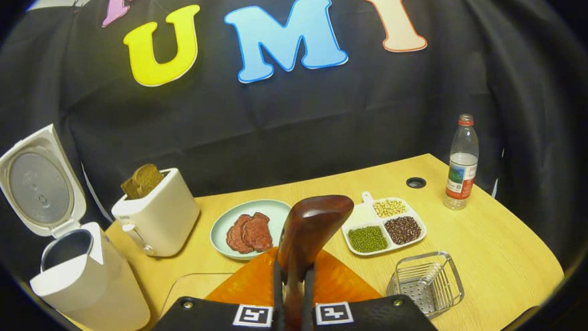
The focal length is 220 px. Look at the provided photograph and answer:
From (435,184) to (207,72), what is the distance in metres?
0.737

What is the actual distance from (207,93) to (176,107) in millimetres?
123

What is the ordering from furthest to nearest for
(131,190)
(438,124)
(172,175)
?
(438,124) → (172,175) → (131,190)

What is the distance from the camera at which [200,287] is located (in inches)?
12.21

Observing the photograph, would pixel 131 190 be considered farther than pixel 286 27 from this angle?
No

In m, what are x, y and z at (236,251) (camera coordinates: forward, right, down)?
(0.393, -0.116, 0.198)

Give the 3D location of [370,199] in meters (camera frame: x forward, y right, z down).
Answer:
(0.457, 0.172, 0.088)

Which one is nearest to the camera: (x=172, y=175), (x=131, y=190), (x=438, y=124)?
(x=131, y=190)

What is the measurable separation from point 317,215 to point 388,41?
0.700 metres

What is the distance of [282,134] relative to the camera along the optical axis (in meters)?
0.649

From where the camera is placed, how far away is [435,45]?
0.507m

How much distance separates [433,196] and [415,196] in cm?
4.4

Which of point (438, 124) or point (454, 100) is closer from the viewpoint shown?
point (454, 100)

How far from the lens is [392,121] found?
63.2 centimetres

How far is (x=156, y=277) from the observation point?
1.085 feet

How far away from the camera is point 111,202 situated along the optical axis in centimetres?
73.5

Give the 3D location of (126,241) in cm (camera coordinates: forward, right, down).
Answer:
(45.1, -49.1, 26.5)

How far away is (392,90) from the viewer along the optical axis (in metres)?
0.590

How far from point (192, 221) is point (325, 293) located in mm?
500

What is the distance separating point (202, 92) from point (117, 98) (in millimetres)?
378

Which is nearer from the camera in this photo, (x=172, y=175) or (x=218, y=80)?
(x=172, y=175)

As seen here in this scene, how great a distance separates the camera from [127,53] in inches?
19.53

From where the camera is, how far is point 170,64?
0.541 meters
